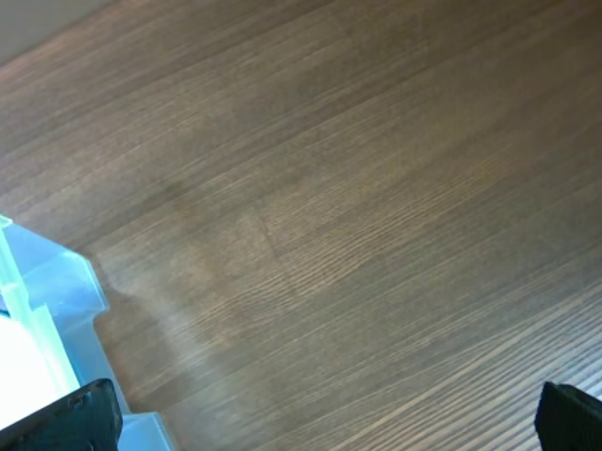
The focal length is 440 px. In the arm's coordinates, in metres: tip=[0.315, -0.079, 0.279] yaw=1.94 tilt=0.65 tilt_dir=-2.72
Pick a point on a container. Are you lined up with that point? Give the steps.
Container: at (33, 290)
Where the gripper would land if lowered vertically: (352, 355)
Gap right in the image ≈ -0.216 m
Gap up in the image ≈ 0.043 m
Image right, in the arm's axes = (cos(yaw), sin(yaw)) = (cos(1.94), sin(1.94)) = (-0.361, 0.933)
Image up, in the arm's axes = (-sin(yaw), cos(yaw)) = (-0.933, -0.361)
Move = gap right × image right + gap up × image up = -0.216 × (-0.361, 0.933) + 0.043 × (-0.933, -0.361) = (0.038, -0.217) m
Target = tip + move = (0.315, -0.079) + (0.038, -0.217) = (0.353, -0.296) m
Distance to move = √(0.038² + (-0.217)²) = 0.220 m
Lined up (within 0.02 m)? 0.220 ≥ 0.02, so no
